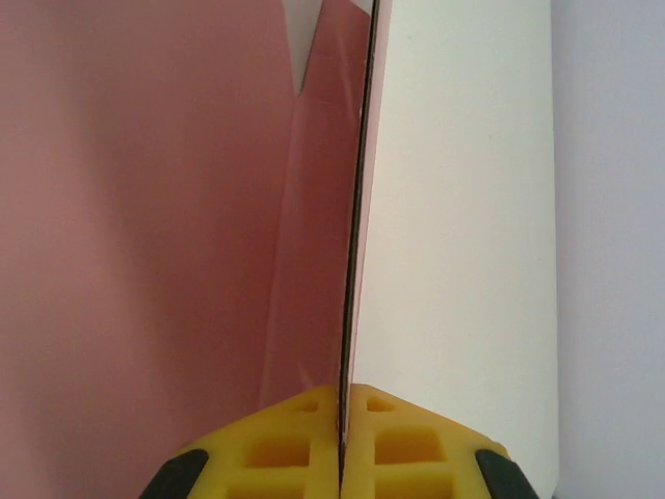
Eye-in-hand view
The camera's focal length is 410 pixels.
(1) Need depth of the sheet at column 156, row 208 from the camera. Tell me briefly.
Solution: 13.3 cm from the camera.
(2) Length of the straight line joining the sheet at column 156, row 208 and the surface at column 211, row 338? Tell me briefly.
Solution: 5.0 cm
(3) the surface at column 211, row 338 further than 27 cm from cam
Answer yes or no.
Solution: no
(4) Let me know the depth of the surface at column 439, row 368. Answer in a sentence.
Solution: The camera is 28.9 cm from the surface at column 439, row 368.
